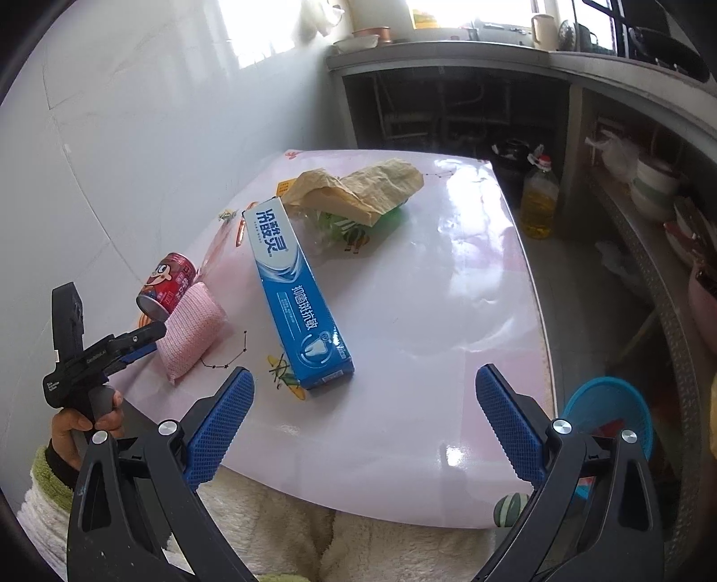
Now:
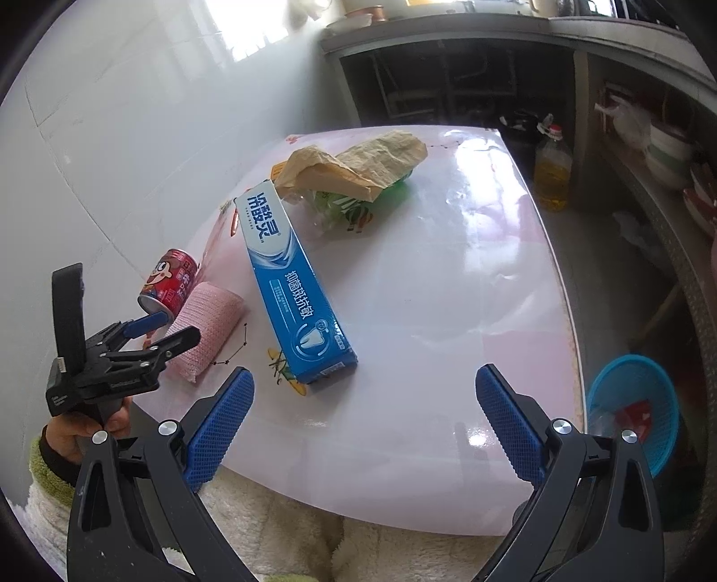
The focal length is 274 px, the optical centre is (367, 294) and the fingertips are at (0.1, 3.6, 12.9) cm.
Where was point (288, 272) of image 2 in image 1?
[295, 286]
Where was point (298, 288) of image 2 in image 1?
[304, 301]
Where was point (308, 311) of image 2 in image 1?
[313, 323]
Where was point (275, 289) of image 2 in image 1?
[282, 301]
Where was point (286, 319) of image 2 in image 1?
[292, 329]
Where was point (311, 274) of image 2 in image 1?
[317, 289]
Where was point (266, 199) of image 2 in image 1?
[275, 215]
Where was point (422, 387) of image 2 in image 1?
[411, 396]
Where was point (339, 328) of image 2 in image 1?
[341, 340]
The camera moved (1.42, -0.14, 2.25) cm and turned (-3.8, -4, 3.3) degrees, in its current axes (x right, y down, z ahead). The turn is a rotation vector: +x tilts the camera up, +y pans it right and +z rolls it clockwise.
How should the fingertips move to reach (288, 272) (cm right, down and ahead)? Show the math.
Same point in image 1: (295, 286)
Lens distortion: small
With the camera's turn undone = (295, 286) rotated by (3.8, 4, -3.3) degrees = (314, 272)
Parallax in x = 314 − 288 = 26 px
Pixels from centre = 314 − 367 = -53 px
Depth = (focal length × move right − pixels from centre × move ahead) / parallax = (274 × 1.42 − (-53) × 2.25) / 26 = (389.08 − (-119.25)) / 26 = 508.33 / 26 = 19.6 cm
Right of the camera ≈ -5.8 cm
Down from the camera ≈ -1.6 cm
From the fingertips = (right, down, depth) − fingertips = (-5.8, -1.6, 19.6) − (0.1, 3.6, 12.9) = (-5.9, -5.2, 6.7) cm
Between the fingers? no
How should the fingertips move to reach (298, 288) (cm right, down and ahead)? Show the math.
Same point in image 1: (304, 301)
Lens distortion: small
With the camera's turn undone = (304, 301) rotated by (3.8, 4, -3.3) degrees = (324, 286)
Parallax in x = 324 − 298 = 26 px
Pixels from centre = 324 − 367 = -43 px
Depth = (focal length × move right − pixels from centre × move ahead) / parallax = (274 × 1.42 − (-43) × 2.25) / 26 = (389.08 − (-96.75)) / 26 = 485.83 / 26 = 18.7 cm
Right of the camera = (x − centre x) × depth / focal length = (298 − 367) × 18.7 / 274 = -4.7 cm
Down from the camera = (y − centre y) × depth / focal length = (288 − 294) × 18.7 / 274 = -0.4 cm
From the fingertips = (right, down, depth) − fingertips = (-4.7, -0.4, 18.7) − (0.1, 3.6, 12.9) = (-4.8, -4.0, 5.8) cm
Between the fingers? no
